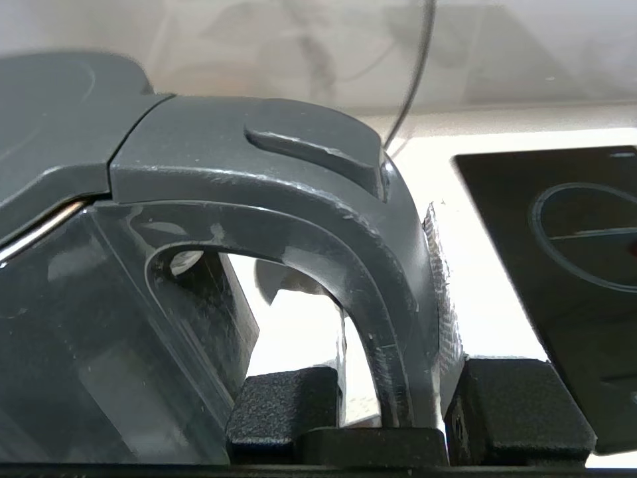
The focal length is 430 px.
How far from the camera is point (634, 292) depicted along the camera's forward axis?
47.3 centimetres

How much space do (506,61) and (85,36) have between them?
55.9cm

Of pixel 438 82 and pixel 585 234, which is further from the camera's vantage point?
pixel 438 82

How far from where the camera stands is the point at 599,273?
0.491 meters

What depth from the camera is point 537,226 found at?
0.544 metres

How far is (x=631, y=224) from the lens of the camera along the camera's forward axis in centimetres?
54.5

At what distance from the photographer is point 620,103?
67.9 centimetres

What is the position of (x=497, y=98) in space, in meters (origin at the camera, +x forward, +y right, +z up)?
(0.660, 0.278, 0.218)

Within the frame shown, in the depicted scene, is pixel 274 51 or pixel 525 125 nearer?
pixel 274 51

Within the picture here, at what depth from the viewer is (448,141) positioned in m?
0.672

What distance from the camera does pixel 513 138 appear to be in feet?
2.209

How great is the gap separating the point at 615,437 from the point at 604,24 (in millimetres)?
543

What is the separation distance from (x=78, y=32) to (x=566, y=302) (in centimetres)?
64.0

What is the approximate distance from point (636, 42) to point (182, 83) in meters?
0.656

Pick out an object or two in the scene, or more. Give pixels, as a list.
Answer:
- kettle (32, 218)

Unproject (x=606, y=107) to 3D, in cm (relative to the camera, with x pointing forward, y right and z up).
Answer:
(67.8, 46.9, 21.5)

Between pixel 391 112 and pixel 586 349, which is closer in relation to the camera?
pixel 586 349

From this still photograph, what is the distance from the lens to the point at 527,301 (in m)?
0.469
